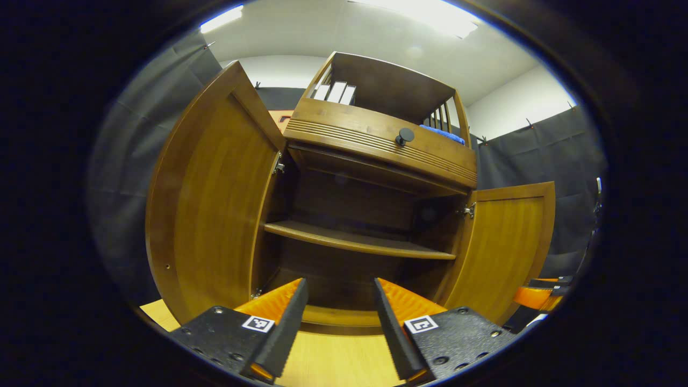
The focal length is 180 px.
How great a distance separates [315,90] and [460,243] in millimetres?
726

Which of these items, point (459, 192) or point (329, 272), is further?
point (329, 272)

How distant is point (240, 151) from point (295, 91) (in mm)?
1060

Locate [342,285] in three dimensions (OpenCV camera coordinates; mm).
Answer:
(0, 458, 690)

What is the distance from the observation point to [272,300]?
3.94 inches

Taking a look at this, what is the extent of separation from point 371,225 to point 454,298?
45.6 cm

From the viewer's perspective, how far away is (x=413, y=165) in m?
0.375

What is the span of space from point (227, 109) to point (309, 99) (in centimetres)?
29.6

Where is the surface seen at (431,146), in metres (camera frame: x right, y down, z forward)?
(0.232, -0.148, 0.388)

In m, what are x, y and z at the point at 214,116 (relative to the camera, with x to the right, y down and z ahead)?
(-0.137, -0.097, 0.127)

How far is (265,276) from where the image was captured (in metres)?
0.402

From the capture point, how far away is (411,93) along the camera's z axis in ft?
2.126

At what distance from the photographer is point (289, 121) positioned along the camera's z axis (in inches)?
14.21

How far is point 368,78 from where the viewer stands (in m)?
0.623

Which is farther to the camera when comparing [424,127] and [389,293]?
[424,127]

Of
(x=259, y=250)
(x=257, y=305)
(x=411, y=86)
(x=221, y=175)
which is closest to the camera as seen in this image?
(x=257, y=305)

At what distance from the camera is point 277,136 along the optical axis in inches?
12.28

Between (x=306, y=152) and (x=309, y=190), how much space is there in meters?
0.295

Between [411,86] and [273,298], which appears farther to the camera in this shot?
[411,86]

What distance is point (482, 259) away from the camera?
273 mm

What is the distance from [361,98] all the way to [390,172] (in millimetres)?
648

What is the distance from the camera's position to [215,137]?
14.3 centimetres

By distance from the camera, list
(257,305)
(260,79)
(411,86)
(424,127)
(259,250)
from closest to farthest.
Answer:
(257,305) → (259,250) → (424,127) → (411,86) → (260,79)
